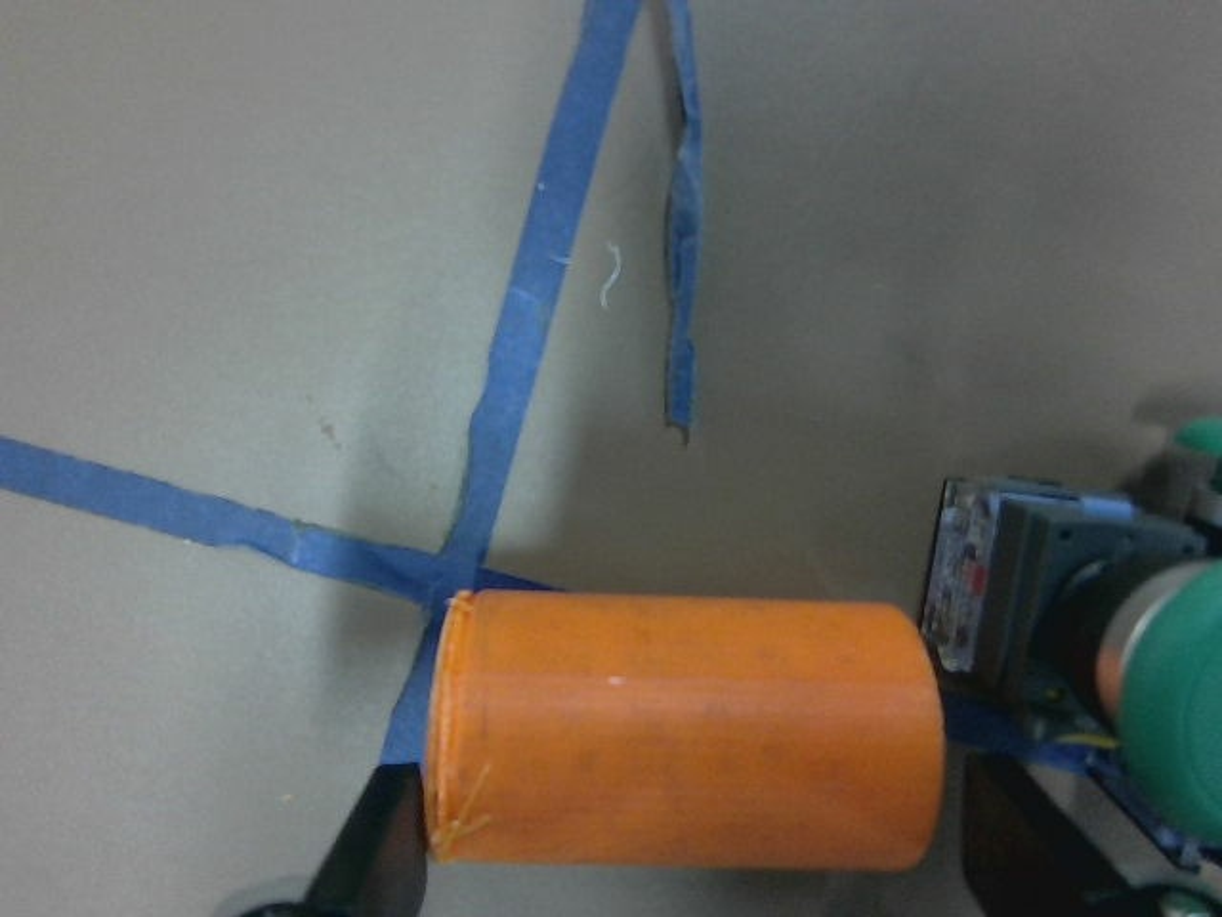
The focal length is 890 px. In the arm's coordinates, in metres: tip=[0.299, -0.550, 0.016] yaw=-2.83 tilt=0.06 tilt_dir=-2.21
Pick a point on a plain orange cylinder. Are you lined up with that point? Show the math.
Plain orange cylinder: at (690, 732)
Spot straight below the gripper: (684, 779)
Error right in the picture ≈ -0.001 m
Error up in the picture ≈ 0.017 m
Picture right, in the arm's axes = (cos(yaw), sin(yaw)) = (cos(-2.83), sin(-2.83)) = (-0.952, -0.307)
Picture up, in the arm's axes = (-sin(yaw), cos(yaw)) = (0.307, -0.952)
Move = error right × picture right + error up × picture up = -0.001 × (-0.952, -0.307) + 0.017 × (0.307, -0.952) = (0.006, -0.016) m
Target = tip + move = (0.299, -0.550) + (0.006, -0.016) = (0.305, -0.566) m
Length of the move = √(0.006² + (-0.016)²) = 0.017 m
Lined up (within 0.02 m)? 0.017 < 0.02, so yes
